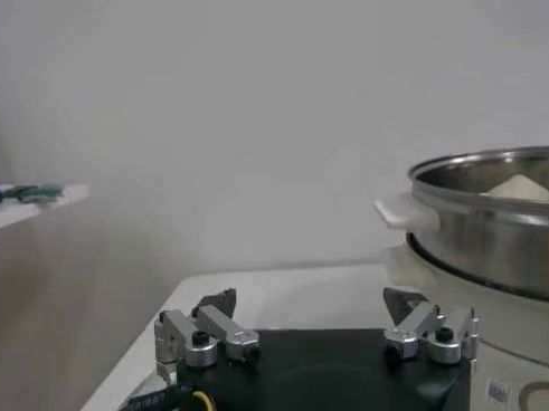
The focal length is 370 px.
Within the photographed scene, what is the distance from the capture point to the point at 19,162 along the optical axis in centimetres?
73.4

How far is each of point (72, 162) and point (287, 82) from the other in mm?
440

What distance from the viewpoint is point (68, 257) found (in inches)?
30.53

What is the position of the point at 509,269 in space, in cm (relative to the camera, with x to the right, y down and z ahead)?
(17.4, 4.7, 26.1)

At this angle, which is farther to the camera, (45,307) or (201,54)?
(45,307)

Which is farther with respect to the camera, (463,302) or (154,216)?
(154,216)

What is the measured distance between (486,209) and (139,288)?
2.283 feet

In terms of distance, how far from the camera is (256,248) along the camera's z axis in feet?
2.38

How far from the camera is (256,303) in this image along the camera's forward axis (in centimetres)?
60.0

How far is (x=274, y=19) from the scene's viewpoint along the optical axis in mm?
614

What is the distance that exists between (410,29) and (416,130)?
164 millimetres

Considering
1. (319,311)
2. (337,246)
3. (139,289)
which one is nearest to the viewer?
(319,311)

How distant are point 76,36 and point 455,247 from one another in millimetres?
698

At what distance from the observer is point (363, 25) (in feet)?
1.97

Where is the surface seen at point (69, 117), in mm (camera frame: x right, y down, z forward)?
(-380, -163, 700)

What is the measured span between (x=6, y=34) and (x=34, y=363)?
2.280ft

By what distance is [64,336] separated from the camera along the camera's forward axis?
828mm

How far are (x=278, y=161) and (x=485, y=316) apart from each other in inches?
17.87

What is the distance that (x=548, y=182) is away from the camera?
0.43 m

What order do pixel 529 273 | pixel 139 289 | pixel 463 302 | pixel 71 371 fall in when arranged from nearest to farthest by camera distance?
pixel 529 273 < pixel 463 302 < pixel 139 289 < pixel 71 371

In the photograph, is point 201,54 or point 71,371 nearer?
point 201,54

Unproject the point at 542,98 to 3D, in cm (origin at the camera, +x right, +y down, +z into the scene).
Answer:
(45.4, -18.1, 59.6)

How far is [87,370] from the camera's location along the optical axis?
84.6 cm
